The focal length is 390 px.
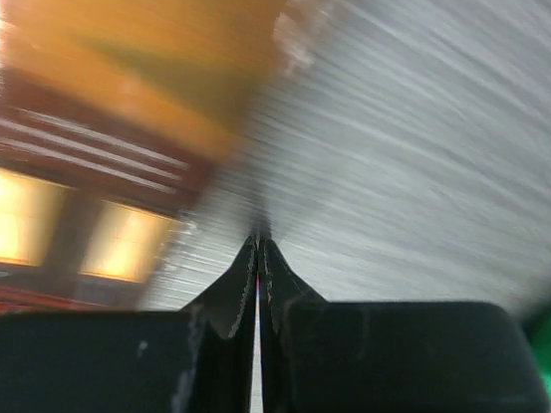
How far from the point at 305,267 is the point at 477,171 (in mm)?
74

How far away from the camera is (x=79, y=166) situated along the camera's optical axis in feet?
0.392

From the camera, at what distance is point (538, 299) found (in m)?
0.198

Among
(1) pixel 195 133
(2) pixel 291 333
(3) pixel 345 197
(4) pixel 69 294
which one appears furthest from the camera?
(4) pixel 69 294

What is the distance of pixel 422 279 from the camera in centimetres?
17.7

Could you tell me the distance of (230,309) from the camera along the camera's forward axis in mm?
83

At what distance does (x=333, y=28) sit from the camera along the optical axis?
0.098 meters

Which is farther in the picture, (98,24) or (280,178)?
(280,178)

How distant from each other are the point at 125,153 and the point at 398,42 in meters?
0.084

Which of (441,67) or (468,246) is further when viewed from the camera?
(468,246)

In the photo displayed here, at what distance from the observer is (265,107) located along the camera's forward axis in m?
0.112

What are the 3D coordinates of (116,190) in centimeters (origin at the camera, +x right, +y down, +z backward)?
(-5.2, -0.5, -12.7)

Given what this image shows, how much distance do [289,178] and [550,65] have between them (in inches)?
3.23

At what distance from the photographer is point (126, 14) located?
91 mm

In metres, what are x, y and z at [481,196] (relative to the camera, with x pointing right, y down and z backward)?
(0.076, -0.004, -0.144)

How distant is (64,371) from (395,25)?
0.102m

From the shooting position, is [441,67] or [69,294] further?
[69,294]

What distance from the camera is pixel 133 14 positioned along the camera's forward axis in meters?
0.091

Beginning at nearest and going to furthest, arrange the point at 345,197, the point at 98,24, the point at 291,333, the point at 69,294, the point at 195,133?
the point at 291,333 < the point at 98,24 < the point at 195,133 < the point at 345,197 < the point at 69,294

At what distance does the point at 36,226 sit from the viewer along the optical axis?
0.135 metres

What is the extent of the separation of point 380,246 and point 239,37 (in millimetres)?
99

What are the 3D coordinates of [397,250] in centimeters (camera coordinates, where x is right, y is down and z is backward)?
(5.0, 1.8, -16.1)

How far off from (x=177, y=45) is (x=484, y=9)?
0.078 meters
